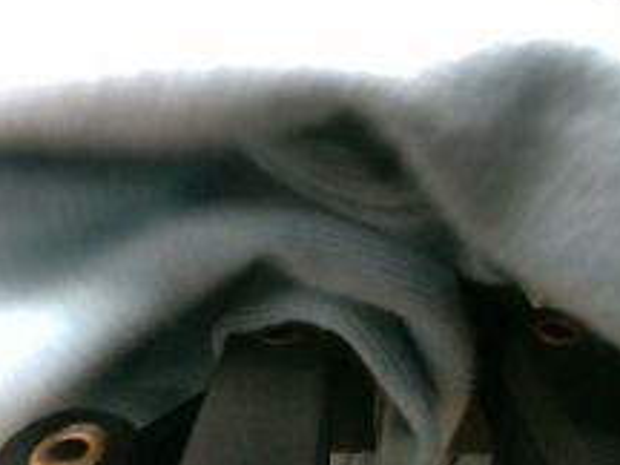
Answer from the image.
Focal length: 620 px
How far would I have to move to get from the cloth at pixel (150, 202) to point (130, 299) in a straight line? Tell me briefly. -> Somewhere around 0.4 inches.
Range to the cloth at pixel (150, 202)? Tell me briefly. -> Approximately 2.7 inches.
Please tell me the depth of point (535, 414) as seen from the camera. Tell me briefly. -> Close to 2.6 inches.
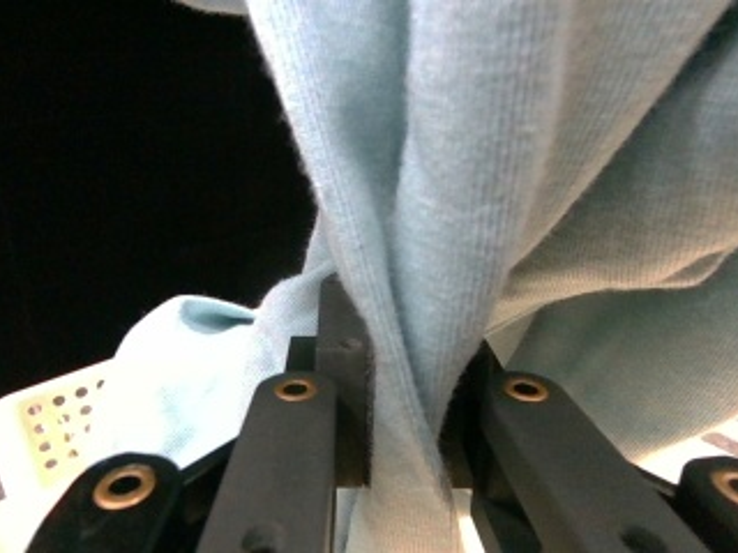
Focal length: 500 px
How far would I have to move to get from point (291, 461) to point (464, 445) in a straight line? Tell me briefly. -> Somewhere around 1.3 inches.
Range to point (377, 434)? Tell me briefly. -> Approximately 3.0 inches.
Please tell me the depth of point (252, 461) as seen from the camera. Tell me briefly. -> Close to 2.3 inches.
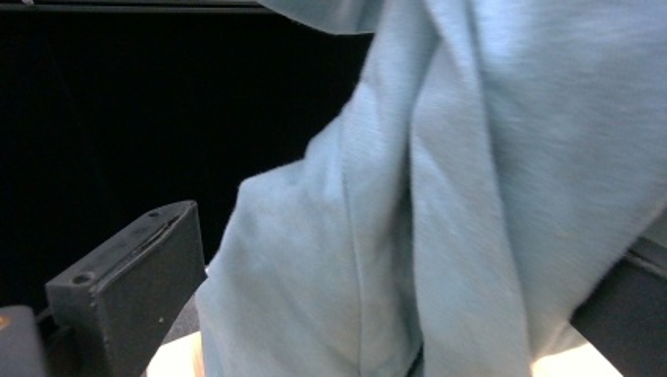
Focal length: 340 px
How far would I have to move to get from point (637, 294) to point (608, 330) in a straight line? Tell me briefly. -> Somewhere around 0.4 inches.
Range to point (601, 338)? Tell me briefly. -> Approximately 2.8 inches.
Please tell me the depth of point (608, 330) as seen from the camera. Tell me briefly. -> Close to 2.8 inches.
